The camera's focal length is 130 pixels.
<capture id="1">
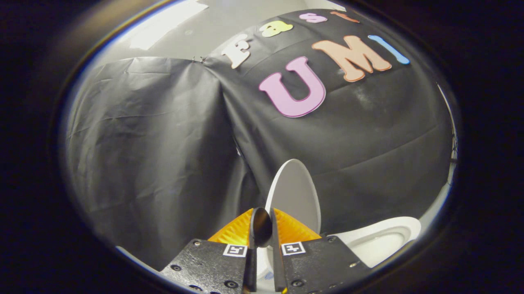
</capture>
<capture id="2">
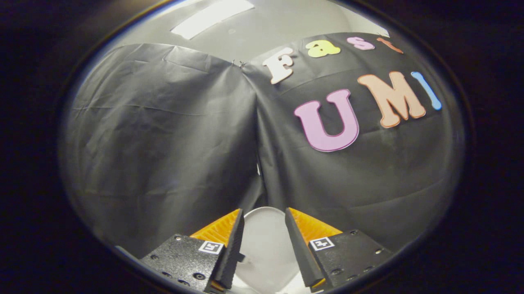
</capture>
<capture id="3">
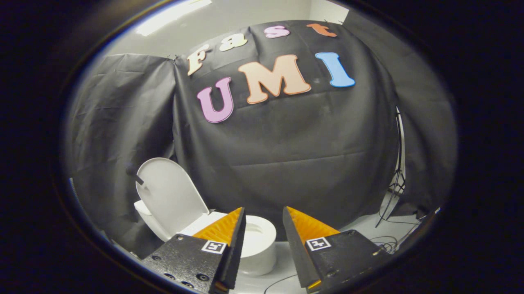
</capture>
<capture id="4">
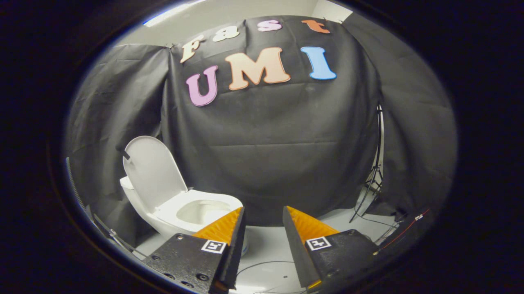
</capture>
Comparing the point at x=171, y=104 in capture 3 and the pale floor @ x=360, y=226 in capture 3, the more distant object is the point at x=171, y=104 in capture 3.
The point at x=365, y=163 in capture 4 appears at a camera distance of 742mm.
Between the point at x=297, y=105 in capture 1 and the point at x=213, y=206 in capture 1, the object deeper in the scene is the point at x=297, y=105 in capture 1.
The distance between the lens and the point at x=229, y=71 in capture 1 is 766mm.
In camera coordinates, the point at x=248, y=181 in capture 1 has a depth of 607mm.
